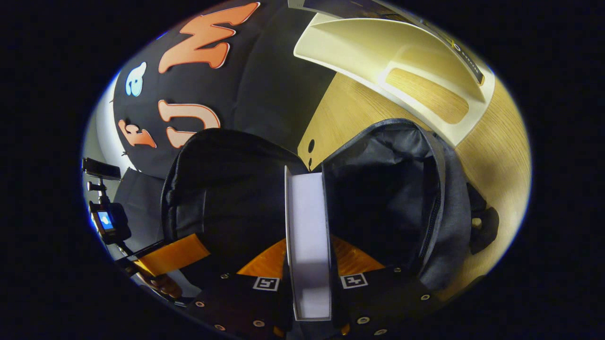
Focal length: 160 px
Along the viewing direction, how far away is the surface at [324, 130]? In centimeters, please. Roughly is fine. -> approx. 47 cm
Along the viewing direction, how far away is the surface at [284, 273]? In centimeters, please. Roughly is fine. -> approx. 8 cm
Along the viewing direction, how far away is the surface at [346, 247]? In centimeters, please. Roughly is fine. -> approx. 11 cm
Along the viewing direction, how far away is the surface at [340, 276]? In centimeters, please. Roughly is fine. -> approx. 7 cm
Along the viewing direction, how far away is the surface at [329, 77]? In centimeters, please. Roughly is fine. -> approx. 44 cm
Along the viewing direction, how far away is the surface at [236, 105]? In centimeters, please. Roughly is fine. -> approx. 47 cm
